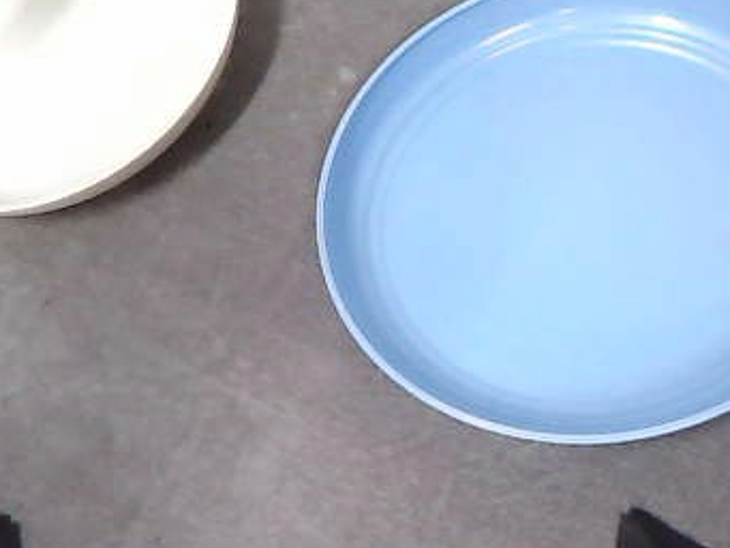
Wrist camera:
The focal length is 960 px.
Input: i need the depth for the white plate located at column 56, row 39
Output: around 49.5 centimetres
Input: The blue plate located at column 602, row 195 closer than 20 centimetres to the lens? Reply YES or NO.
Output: NO
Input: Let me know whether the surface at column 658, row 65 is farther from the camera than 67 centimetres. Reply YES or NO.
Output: NO
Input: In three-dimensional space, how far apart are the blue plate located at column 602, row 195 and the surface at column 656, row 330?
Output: around 5.9 centimetres
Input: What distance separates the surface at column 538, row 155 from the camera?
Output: around 39.3 centimetres
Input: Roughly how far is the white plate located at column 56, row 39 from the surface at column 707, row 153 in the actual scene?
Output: around 32.0 centimetres
